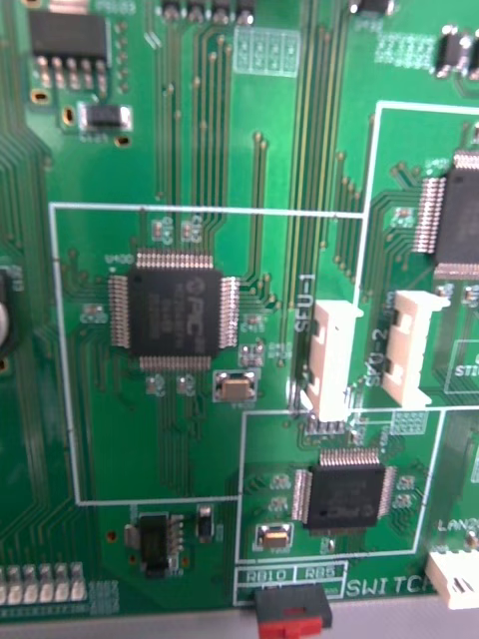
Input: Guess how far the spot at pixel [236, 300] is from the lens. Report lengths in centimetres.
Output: 4.3 centimetres.
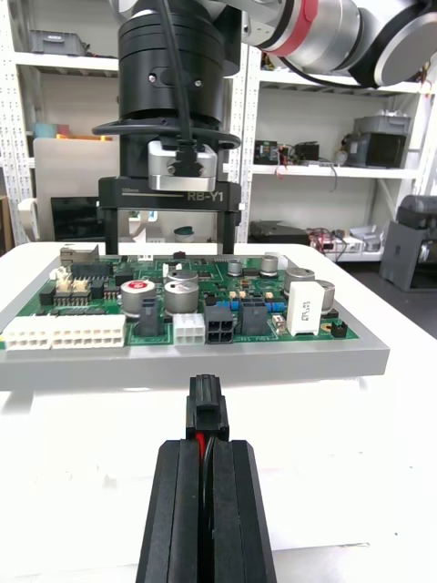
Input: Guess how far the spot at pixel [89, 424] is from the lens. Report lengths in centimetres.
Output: 16.5 centimetres.
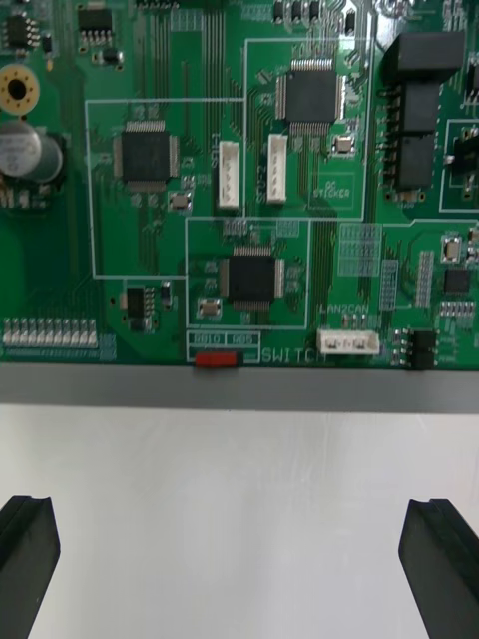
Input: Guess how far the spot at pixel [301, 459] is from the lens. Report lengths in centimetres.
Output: 22.4 centimetres.
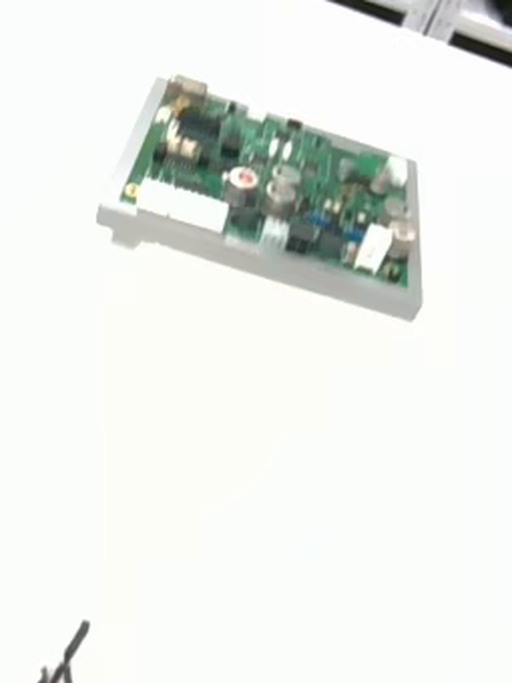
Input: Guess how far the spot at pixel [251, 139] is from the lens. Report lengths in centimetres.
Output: 54.9 centimetres.
